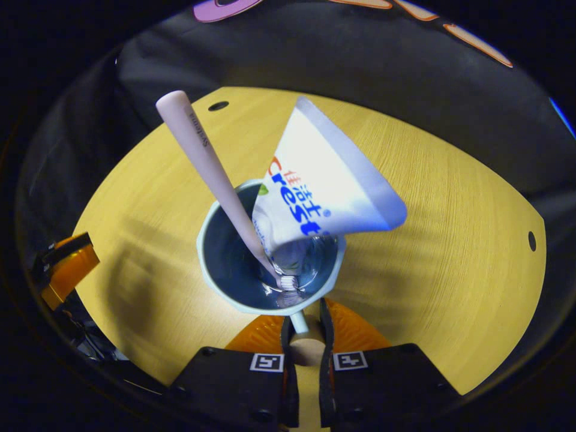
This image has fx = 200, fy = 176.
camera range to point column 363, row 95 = 27.5 centimetres
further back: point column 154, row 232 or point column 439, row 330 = Point column 154, row 232
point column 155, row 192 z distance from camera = 24.0 centimetres
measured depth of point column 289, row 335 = 8.4 centimetres
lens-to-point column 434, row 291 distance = 15.7 centimetres
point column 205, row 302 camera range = 18.0 centimetres
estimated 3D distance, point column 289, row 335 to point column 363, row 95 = 40.5 centimetres
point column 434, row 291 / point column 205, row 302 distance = 26.0 centimetres
